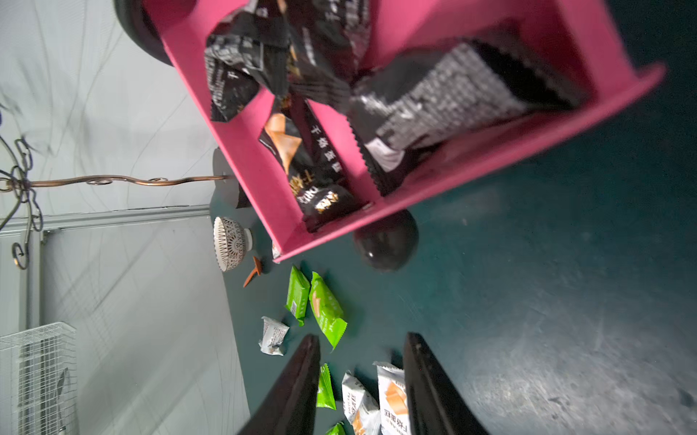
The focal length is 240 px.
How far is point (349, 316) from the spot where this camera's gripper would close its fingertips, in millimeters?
216

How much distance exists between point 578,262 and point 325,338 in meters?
0.297

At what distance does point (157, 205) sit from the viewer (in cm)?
76.7

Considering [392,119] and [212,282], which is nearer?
[392,119]

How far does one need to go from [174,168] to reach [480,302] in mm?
771

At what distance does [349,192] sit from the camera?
13.4 centimetres

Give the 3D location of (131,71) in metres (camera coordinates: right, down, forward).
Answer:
(-0.385, -0.226, 0.420)

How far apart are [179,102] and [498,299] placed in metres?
0.628

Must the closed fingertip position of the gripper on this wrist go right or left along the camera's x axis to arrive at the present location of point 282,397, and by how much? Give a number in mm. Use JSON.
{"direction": "left", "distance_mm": 22}

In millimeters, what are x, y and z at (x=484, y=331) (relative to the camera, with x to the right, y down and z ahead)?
(97, 83, 182)

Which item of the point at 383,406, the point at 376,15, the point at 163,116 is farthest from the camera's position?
the point at 163,116

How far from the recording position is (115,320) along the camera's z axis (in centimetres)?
65.3

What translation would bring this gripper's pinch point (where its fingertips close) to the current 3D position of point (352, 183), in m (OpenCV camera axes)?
(-0.002, -0.066, 0.039)

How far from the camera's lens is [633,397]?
128 millimetres

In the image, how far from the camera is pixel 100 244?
2.234 ft

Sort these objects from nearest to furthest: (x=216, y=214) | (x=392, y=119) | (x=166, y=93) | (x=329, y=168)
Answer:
(x=392, y=119), (x=329, y=168), (x=166, y=93), (x=216, y=214)

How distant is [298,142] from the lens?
132 millimetres

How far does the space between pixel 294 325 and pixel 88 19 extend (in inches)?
20.34

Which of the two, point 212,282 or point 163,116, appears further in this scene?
point 212,282

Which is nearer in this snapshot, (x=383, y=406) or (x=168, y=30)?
(x=168, y=30)

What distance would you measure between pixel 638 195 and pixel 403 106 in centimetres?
14.2

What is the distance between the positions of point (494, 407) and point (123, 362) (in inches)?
34.46

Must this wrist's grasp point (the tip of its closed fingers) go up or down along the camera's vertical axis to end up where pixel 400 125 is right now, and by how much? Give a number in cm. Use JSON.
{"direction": "up", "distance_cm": 7.4}

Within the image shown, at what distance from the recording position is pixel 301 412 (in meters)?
0.080

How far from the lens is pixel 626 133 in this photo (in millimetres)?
124

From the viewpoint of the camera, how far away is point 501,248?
171mm

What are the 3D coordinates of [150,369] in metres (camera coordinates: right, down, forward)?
(-0.555, 0.399, 0.661)
